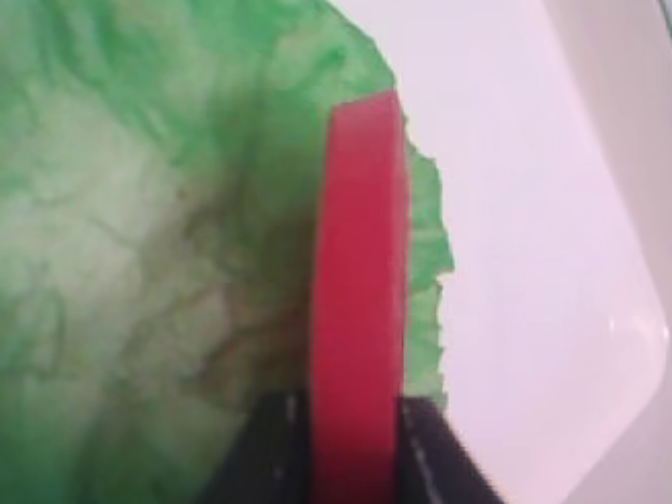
how far between the spot at [593, 400] and the spot at [31, 269]
(in cm) No need to be exact.
Answer: 17 centimetres.
how far is it the spot at [546, 359] to the spot at [564, 226]
(in cm) No need to be exact.
Answer: 3 centimetres.
I'd like the distance from the camera to the spot at [546, 359]. (in cm) No need to be exact.
Answer: 25 centimetres.
Camera distance of the spot at [146, 455] in cm? No need to be exact.
Answer: 16 centimetres.
